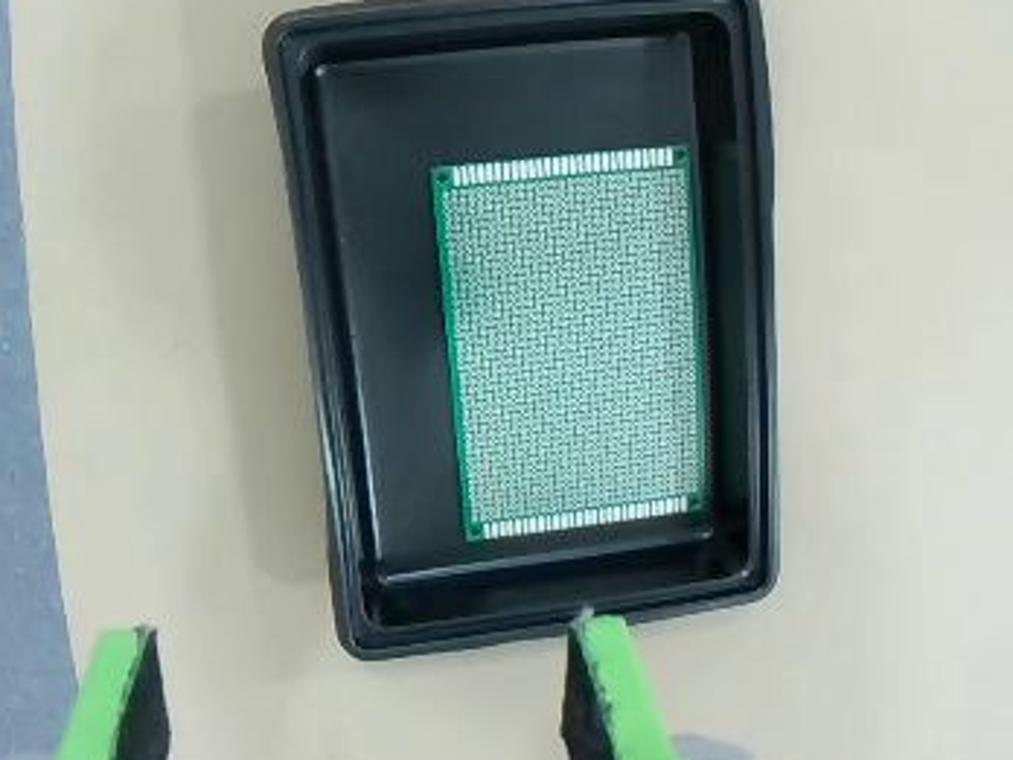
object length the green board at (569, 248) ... 11.9 cm
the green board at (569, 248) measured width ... 8.0 cm
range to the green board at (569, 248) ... 31.2 cm
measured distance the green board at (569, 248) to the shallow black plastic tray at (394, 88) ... 7.1 cm
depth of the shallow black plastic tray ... 29.8 cm
